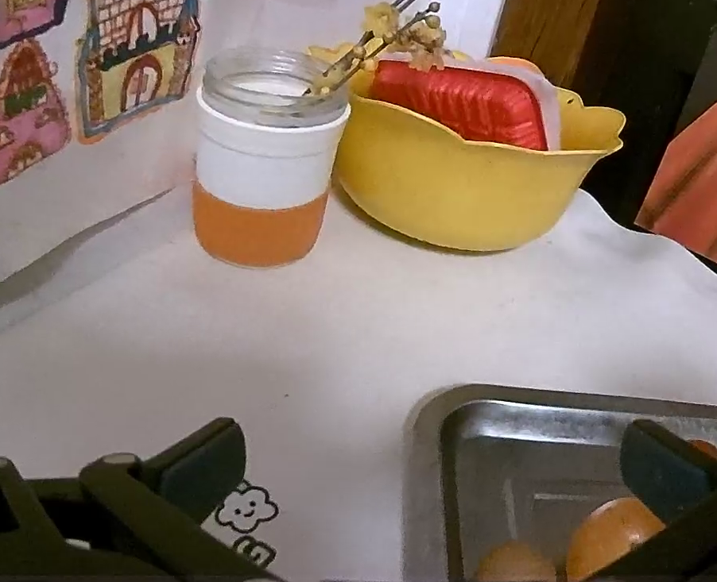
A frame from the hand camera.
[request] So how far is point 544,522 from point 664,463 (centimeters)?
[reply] ~13.8 cm.
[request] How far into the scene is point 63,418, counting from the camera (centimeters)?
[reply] ~23.0 cm.
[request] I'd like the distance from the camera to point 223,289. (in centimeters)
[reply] ~32.2 cm.
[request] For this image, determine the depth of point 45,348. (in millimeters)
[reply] ~257 mm.
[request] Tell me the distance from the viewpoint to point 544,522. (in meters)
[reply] ~0.230 m.
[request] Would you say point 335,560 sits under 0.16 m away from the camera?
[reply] No.
